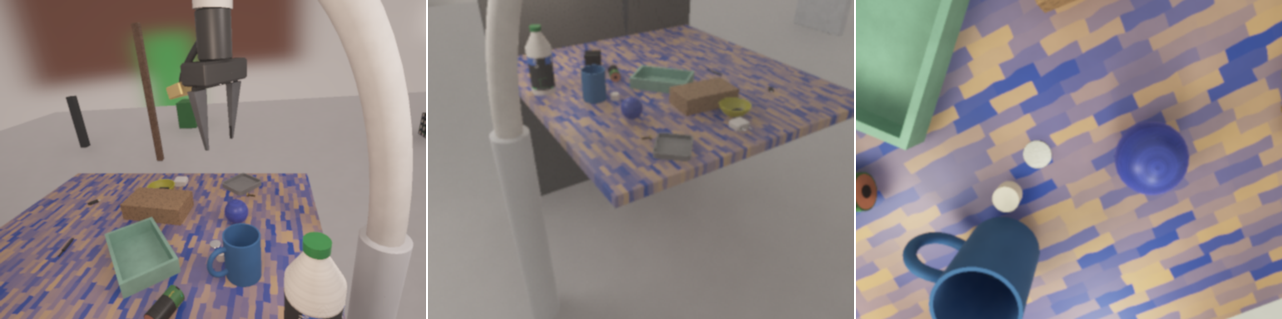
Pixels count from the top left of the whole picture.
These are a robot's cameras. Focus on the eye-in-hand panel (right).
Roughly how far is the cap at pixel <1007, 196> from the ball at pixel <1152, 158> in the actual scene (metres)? About 0.127 m
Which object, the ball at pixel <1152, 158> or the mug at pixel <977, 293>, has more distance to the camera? The mug
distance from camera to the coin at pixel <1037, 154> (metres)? About 0.311 m
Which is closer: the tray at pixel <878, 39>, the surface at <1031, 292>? The tray at pixel <878, 39>
